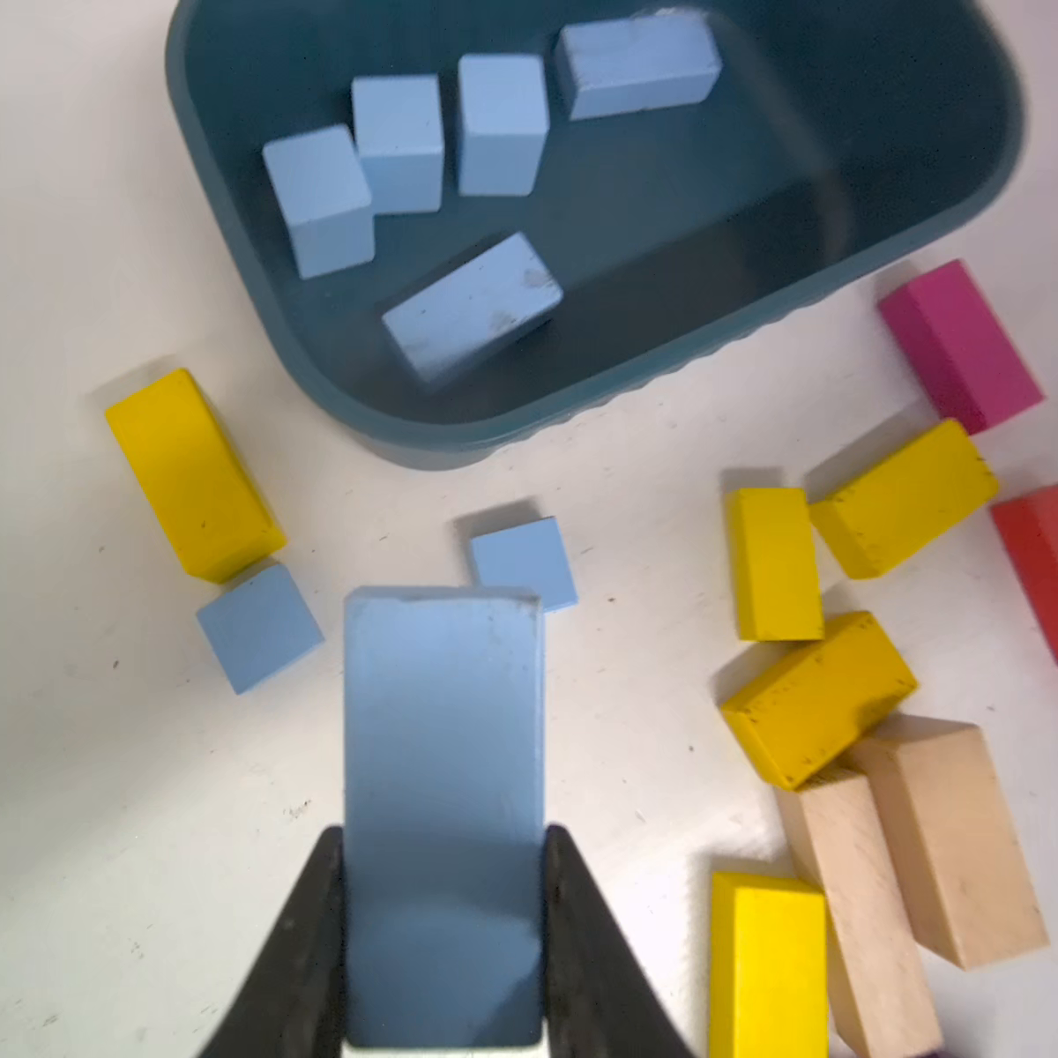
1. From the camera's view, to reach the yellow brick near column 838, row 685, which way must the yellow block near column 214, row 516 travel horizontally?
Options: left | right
right
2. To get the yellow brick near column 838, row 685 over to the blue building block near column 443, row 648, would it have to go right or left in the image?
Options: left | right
left
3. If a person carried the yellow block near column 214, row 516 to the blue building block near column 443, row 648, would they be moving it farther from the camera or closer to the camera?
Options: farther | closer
closer
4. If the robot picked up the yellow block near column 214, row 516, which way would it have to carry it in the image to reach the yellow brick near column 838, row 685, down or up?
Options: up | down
down
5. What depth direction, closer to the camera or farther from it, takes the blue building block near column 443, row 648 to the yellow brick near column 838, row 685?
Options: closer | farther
farther
